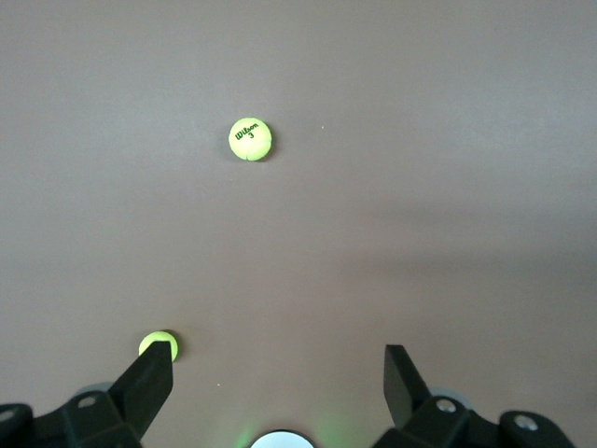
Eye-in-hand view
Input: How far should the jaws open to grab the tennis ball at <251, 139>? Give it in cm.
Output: 6.8
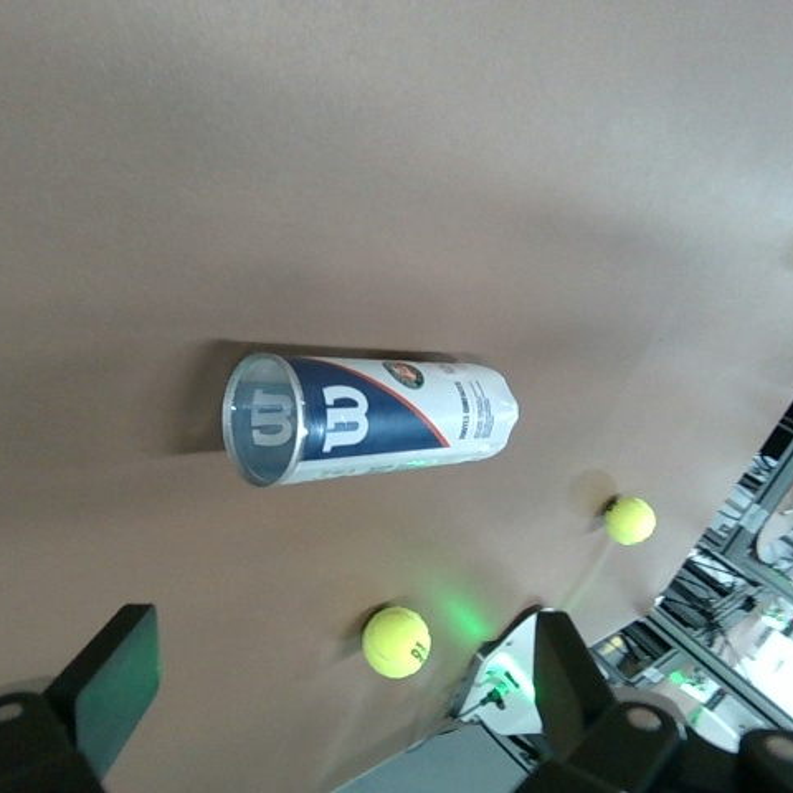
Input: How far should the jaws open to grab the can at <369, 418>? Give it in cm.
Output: 6.8
